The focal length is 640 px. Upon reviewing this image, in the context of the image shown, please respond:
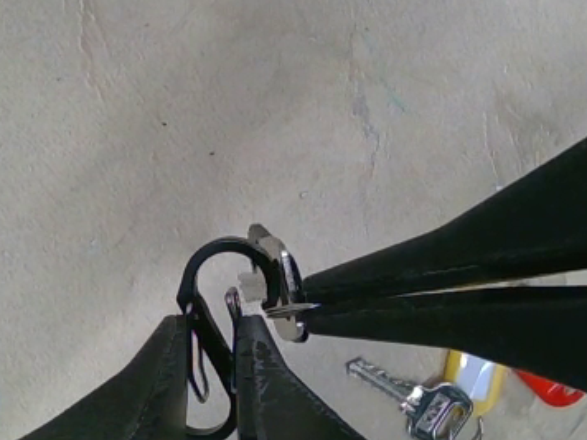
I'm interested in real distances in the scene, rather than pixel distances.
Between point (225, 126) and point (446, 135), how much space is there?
0.275 ft

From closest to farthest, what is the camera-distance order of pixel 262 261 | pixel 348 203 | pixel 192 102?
pixel 262 261
pixel 192 102
pixel 348 203

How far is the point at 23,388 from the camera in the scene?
0.188 m

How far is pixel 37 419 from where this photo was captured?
0.625 ft

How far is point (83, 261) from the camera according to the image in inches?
7.60

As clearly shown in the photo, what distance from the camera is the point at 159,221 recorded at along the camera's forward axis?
0.660 feet

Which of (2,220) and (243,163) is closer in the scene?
(2,220)

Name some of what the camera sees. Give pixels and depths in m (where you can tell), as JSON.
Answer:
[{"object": "black keyring", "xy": [190, 276]}, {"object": "small silver key", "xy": [284, 294], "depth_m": 0.138}]

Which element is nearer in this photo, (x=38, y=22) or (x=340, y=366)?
(x=38, y=22)

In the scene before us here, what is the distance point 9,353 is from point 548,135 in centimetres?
21.0

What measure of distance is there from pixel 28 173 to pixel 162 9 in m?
0.066

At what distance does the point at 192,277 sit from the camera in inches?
5.69

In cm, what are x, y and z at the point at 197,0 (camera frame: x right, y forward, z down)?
(-3.1, 20.2, -7.0)

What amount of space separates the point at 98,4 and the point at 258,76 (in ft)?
0.180

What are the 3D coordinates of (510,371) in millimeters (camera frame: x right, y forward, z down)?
(85, 256, 60)

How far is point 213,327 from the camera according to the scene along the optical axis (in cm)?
14.5

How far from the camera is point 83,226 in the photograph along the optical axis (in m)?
0.193

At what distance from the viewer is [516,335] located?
0.091 m
